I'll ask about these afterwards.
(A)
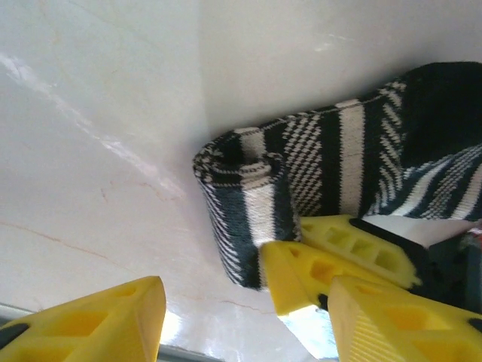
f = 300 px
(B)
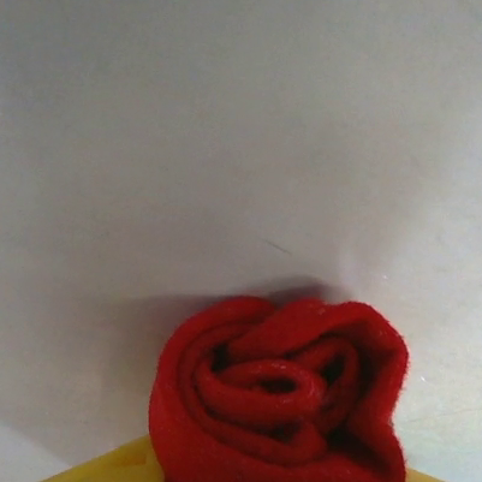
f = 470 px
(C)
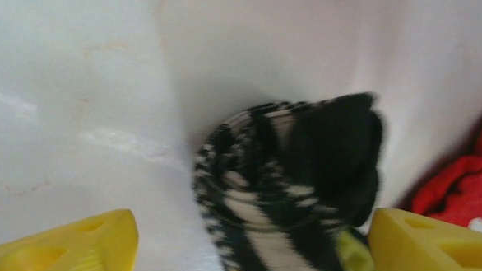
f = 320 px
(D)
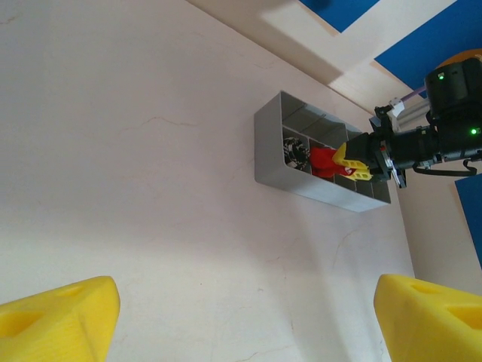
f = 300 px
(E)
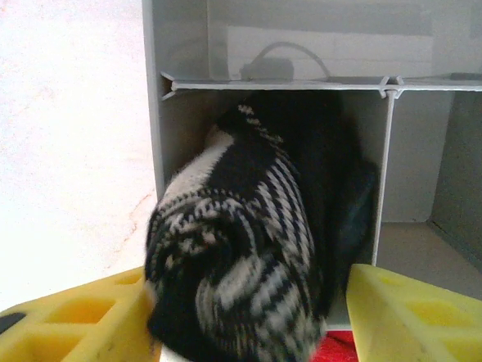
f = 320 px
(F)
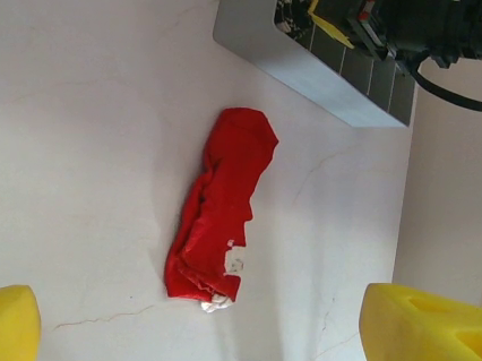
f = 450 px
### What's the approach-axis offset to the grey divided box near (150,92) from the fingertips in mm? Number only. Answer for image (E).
15

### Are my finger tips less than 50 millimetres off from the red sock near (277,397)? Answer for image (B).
Yes.

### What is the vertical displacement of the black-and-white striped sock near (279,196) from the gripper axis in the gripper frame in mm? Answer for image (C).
8 up

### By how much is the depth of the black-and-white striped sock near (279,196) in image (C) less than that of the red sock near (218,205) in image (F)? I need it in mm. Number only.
346

